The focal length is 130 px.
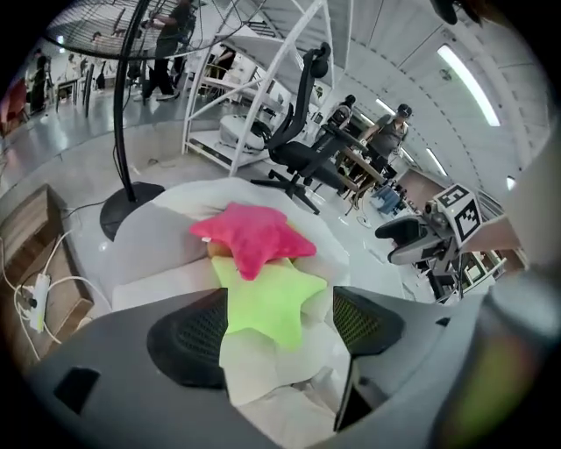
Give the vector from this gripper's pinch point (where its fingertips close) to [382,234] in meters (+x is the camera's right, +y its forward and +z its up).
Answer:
(0.211, 0.147, 0.029)

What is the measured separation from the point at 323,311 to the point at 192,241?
484mm

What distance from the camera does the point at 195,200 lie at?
462 mm

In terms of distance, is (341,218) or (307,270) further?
(341,218)

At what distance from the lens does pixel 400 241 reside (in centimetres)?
24.1

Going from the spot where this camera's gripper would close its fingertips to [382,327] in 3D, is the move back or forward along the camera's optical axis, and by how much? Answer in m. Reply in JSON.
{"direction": "back", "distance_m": 0.070}

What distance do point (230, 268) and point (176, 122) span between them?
4.017ft

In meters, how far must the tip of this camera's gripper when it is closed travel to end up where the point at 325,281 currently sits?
0.38

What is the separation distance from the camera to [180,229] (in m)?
0.37

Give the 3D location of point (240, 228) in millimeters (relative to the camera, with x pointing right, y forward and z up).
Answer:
(-114, 337, -13)

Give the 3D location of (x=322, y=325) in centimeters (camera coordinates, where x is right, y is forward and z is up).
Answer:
(13.2, 39.1, -36.0)

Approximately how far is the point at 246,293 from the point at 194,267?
186 mm

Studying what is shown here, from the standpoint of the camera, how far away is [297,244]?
37.1 centimetres

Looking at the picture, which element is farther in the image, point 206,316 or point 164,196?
point 164,196

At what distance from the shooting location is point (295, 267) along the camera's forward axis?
1.498ft

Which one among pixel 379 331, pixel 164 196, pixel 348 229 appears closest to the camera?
pixel 379 331

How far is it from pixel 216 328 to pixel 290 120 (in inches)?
40.09

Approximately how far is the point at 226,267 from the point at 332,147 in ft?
2.37

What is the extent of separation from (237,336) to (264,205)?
52.8cm

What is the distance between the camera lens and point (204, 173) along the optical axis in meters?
0.92

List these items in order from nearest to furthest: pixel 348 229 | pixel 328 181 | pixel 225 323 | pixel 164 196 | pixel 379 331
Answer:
pixel 379 331 → pixel 225 323 → pixel 164 196 → pixel 328 181 → pixel 348 229

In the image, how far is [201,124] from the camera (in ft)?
3.14

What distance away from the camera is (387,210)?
3.08 metres

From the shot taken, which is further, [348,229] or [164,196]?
[348,229]

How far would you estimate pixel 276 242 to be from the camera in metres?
0.35

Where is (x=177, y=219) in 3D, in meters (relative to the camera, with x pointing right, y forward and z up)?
(-0.368, 0.385, 0.014)

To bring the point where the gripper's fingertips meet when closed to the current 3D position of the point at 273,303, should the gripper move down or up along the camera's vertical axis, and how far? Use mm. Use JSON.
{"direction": "down", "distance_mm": 150}
